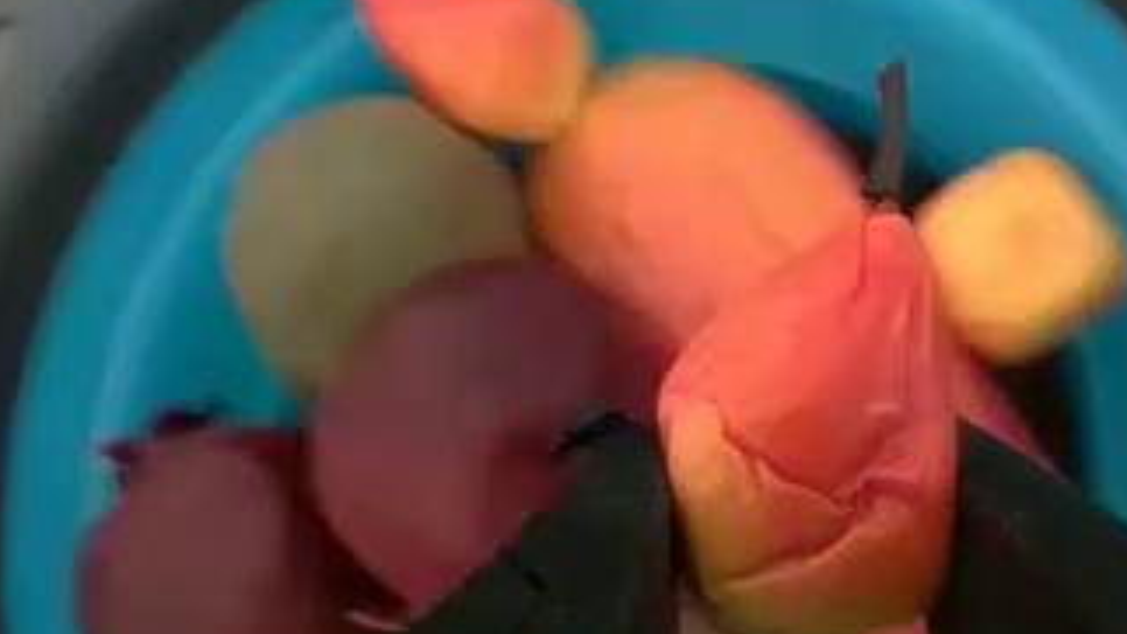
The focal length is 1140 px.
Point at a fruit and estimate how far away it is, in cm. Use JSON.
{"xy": [376, 197], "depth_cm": 16.9}
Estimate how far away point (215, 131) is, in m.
0.186
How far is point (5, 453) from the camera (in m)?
0.170
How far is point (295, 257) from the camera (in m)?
0.168
